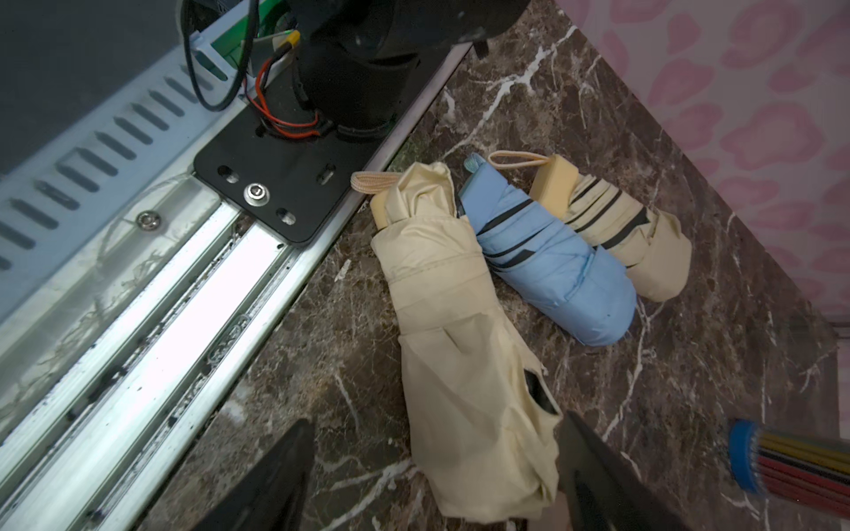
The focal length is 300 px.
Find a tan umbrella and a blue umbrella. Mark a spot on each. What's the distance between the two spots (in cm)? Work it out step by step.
Tan umbrella: pixel (450, 328), depth ≈ 15.4 cm
Blue umbrella: pixel (568, 277), depth ≈ 21.1 cm
Offset in the image plane ≈ 9.2 cm
Depth offset = 21.1 − 15.4 = 5.7 cm
Straight-line distance = √(offset in the image plane² + depth offset²) = √(9.2² + 5.7²) = 10.8 cm
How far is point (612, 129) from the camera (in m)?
0.33
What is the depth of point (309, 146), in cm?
18.2
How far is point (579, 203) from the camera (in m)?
0.24
